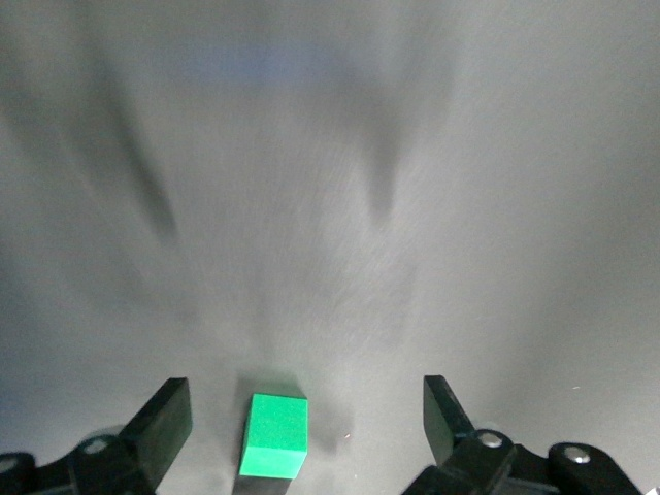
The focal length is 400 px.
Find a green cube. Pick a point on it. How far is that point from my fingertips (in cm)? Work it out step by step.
Where the fingertips would meet: at (308, 403), depth ≈ 16.4 cm
Green cube: at (275, 432), depth ≈ 22.7 cm
Forward = object depth - fingertip depth = 22.7 - 16.4 = 6.3 cm
Right of the fingertips ≈ -2.2 cm
Down from the fingertips ≈ 4.1 cm
Total distance = sqrt(forward^2 + right^2 + down^2) = sqrt(6.3^2 + (-2.2)^2 + 4.1^2) = 7.8 cm
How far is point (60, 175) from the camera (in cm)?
15.5
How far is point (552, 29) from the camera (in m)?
0.132
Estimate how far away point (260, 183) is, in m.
0.161
